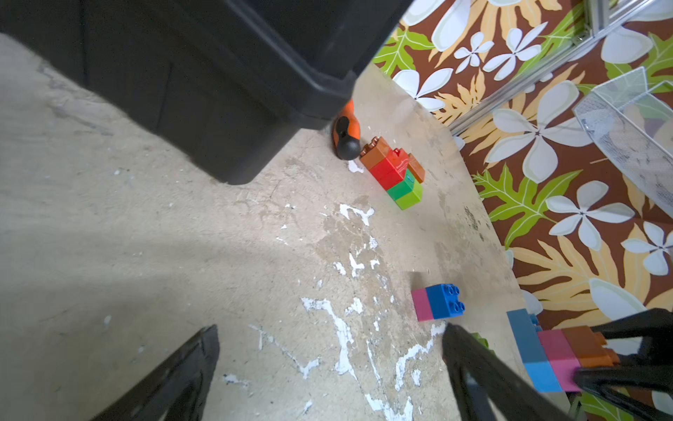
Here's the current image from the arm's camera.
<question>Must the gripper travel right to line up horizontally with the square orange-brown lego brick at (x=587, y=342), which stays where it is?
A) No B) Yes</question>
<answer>B</answer>
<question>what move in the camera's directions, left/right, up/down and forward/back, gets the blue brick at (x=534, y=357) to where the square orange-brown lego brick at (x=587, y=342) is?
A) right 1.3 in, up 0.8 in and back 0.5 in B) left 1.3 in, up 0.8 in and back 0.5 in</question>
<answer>A</answer>
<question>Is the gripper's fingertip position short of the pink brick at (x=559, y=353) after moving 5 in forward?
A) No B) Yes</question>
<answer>A</answer>
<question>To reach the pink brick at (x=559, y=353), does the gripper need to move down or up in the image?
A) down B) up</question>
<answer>A</answer>
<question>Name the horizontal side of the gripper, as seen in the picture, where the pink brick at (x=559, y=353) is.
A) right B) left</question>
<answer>A</answer>
